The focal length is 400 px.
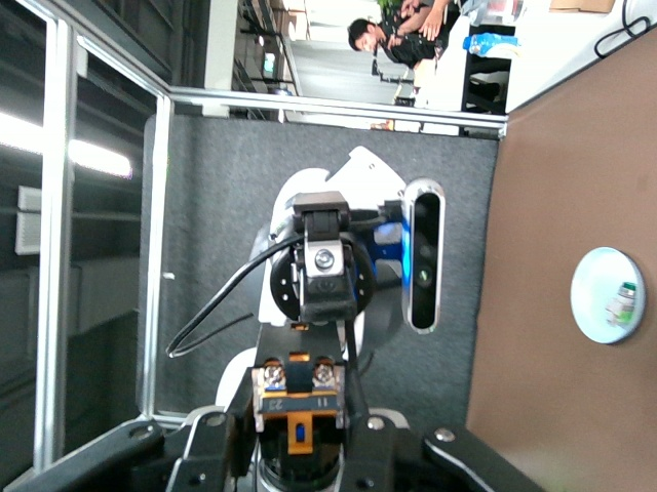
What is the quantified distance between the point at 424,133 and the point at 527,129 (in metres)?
0.350

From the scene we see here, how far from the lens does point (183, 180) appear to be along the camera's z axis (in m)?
1.459

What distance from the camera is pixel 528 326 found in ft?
3.509

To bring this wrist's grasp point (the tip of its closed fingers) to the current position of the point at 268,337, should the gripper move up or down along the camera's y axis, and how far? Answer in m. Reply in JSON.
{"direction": "up", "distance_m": 0.023}

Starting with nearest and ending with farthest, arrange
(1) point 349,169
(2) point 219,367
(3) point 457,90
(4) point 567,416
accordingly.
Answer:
(1) point 349,169, (4) point 567,416, (2) point 219,367, (3) point 457,90

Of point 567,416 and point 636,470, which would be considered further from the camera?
point 567,416

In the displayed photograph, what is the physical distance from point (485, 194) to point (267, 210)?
0.788 metres

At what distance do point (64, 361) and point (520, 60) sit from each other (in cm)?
153.5

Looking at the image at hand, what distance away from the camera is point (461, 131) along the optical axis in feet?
4.777

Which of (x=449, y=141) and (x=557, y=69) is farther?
(x=449, y=141)

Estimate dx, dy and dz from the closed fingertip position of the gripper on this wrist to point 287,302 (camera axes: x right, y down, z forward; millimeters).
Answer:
(-12, -31, 43)

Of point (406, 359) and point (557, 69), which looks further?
point (406, 359)

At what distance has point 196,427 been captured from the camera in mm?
114

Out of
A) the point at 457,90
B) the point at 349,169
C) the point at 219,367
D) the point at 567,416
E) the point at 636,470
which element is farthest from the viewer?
the point at 457,90

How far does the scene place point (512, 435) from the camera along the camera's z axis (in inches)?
43.19

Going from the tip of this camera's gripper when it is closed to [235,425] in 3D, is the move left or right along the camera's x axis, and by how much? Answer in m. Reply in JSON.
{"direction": "left", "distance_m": 0.018}

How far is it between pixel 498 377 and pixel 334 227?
122.3 cm

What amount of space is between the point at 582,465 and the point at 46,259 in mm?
1204

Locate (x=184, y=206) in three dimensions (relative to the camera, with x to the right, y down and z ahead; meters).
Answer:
(-0.543, -0.153, 1.466)

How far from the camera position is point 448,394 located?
58.29 inches

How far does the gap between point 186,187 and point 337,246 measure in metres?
1.402

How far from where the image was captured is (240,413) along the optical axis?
0.125 m

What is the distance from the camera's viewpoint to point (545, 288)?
1005 mm

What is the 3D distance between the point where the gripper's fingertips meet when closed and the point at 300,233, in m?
0.075

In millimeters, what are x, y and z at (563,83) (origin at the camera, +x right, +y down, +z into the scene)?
(595, -423, 1011)

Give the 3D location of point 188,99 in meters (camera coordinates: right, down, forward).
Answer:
(-0.491, -0.509, 1.358)

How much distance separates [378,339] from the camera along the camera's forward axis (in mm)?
410
